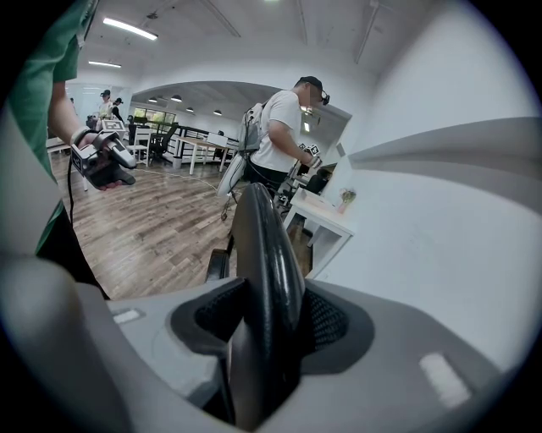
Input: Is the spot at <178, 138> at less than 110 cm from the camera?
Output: No.
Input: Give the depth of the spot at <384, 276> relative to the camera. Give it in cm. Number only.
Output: 48
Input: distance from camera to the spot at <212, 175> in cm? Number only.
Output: 312
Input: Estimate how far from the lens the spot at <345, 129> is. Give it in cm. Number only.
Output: 164
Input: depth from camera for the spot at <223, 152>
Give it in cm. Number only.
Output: 397
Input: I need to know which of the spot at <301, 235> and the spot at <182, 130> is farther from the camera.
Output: spot at <182, 130>
